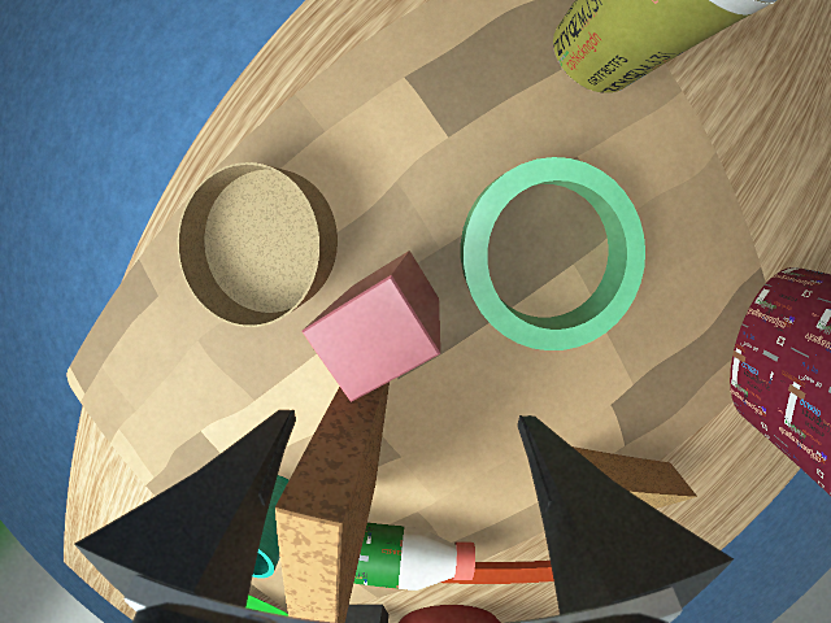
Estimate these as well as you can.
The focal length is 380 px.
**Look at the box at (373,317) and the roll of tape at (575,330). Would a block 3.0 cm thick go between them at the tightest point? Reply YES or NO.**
NO.

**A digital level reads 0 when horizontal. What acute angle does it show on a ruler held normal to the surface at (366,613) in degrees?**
0 deg.

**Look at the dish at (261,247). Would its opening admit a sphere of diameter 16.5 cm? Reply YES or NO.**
NO.

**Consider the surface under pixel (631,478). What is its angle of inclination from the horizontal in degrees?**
90 deg.

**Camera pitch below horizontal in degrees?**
75 deg.

